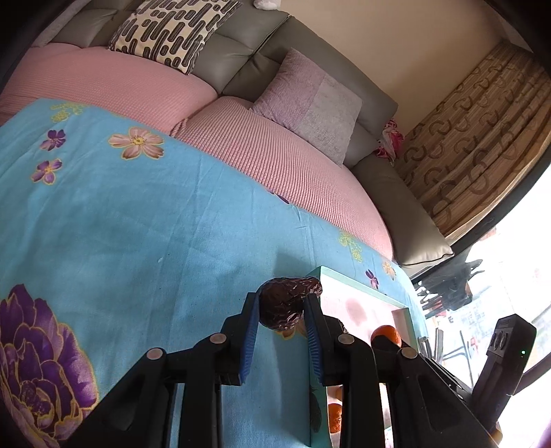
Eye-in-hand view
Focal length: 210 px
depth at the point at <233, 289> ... 21.3 cm.
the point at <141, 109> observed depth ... 28.7 cm.
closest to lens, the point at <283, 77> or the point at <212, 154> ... The point at <212, 154>.
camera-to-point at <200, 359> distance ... 6.4 cm.
